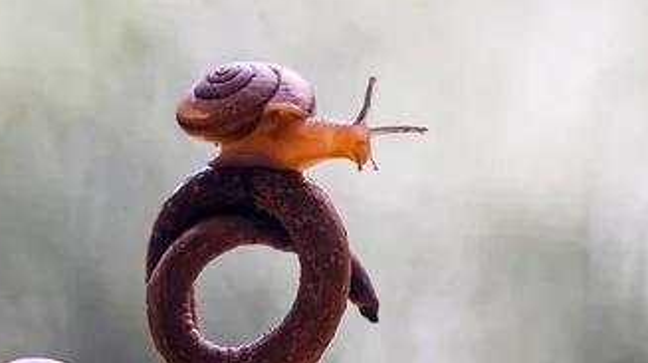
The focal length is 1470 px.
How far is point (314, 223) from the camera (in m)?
0.136
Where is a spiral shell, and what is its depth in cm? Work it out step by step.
Location: (242, 100)
Endpoints: (177, 116), (308, 84)
Span in the image = sqrt((308 - 177)**2 + (116 - 84)**2) = 135 px
Actual span ~ 1.2 cm
Distance from the camera = focal length * actual span / span in the image = 1470 * 1.2 / 135 = 13.1 cm
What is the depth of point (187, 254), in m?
0.138
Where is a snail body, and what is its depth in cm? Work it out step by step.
Location: (274, 120)
Endpoints: (181, 102), (425, 131)
Span in the image = sqrt((425 - 181)**2 + (131 - 102)**2) = 246 px
Actual span ~ 2.3 cm
Distance from the camera = focal length * actual span / span in the image = 1470 * 2.3 / 246 = 13.7 cm
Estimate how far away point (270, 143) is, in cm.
13.8
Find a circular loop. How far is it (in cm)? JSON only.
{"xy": [228, 229], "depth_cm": 13.8}
